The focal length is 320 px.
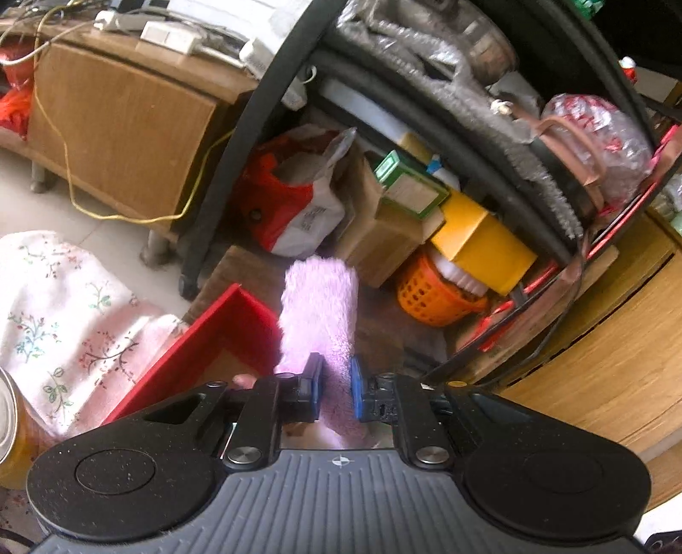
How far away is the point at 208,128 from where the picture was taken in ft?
1.196

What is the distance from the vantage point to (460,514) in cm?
4.4

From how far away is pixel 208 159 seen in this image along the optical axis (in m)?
0.418

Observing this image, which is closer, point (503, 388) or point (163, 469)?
point (163, 469)

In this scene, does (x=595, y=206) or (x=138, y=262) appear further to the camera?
(x=138, y=262)

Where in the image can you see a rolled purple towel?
(318, 311)

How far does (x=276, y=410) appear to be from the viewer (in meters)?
0.078

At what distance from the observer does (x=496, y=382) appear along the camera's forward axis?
777 millimetres

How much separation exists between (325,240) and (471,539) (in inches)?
23.96

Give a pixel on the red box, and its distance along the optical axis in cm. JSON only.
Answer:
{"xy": [192, 354], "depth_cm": 20.4}

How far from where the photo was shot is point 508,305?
1.903ft

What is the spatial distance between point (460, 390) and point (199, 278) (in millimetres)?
542

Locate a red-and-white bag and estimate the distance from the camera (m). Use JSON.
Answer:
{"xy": [294, 200], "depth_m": 0.497}

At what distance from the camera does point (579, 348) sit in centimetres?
57.9

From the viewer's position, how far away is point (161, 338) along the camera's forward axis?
236 mm

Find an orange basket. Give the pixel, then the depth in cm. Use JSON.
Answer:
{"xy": [431, 294], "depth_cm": 65.4}

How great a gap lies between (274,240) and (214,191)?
0.516 ft

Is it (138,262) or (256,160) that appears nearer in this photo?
(256,160)

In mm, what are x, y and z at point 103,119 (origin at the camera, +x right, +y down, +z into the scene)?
(-364, -258, 336)

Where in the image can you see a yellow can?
[13,435]

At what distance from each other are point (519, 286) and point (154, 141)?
690mm

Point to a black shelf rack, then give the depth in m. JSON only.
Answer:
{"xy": [426, 128], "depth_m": 0.352}

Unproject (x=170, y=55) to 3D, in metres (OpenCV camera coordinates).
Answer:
(-0.251, -0.342, 0.325)
